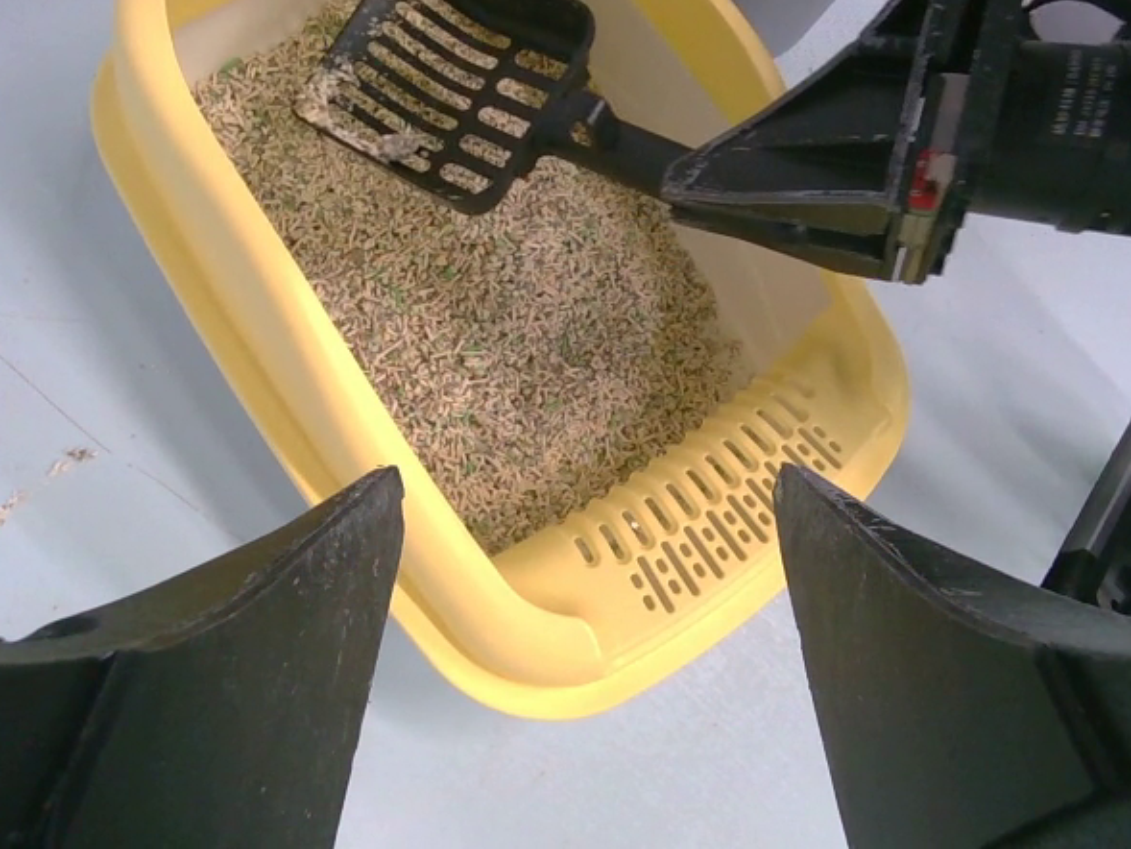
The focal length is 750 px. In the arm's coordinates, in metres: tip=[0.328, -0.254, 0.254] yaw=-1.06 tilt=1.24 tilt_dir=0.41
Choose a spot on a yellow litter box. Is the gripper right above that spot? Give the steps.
Yellow litter box: at (553, 629)
Going straight down, the gripper lands at: (492, 563)
Error right in the picture ≈ 0.024 m
Error up in the picture ≈ -0.022 m
Picture right, in the arm's axes = (cos(yaw), sin(yaw)) = (cos(-1.06), sin(-1.06)) = (0.489, -0.872)
Picture up, in the arm's axes = (-sin(yaw), cos(yaw)) = (0.872, 0.489)
Move = error right × picture right + error up × picture up = 0.024 × (0.489, -0.872) + (-0.022) × (0.872, 0.489) = (-0.007, -0.032) m
Target = tip + move = (0.328, -0.254) + (-0.007, -0.032) = (0.321, -0.286) m
Distance to move = √((-0.007)² + (-0.032)²) = 0.033 m
Lined up (within 0.02 m)? 0.033 ≥ 0.02, so no
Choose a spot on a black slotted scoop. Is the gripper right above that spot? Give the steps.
Black slotted scoop: at (450, 79)
Going straight down, the gripper lands at: (492, 563)
Error right in the picture ≈ -0.029 m
Error up in the picture ≈ 0.196 m
Picture right, in the arm's axes = (cos(yaw), sin(yaw)) = (cos(-1.06), sin(-1.06)) = (0.489, -0.872)
Picture up, in the arm's axes = (-sin(yaw), cos(yaw)) = (0.872, 0.489)
Move = error right × picture right + error up × picture up = -0.029 × (0.489, -0.872) + 0.196 × (0.872, 0.489) = (0.157, 0.121) m
Target = tip + move = (0.328, -0.254) + (0.157, 0.121) = (0.485, -0.133) m
Distance to move = √(0.157² + 0.121²) = 0.198 m
Lined up (within 0.02 m)? 0.198 ≥ 0.02, so no
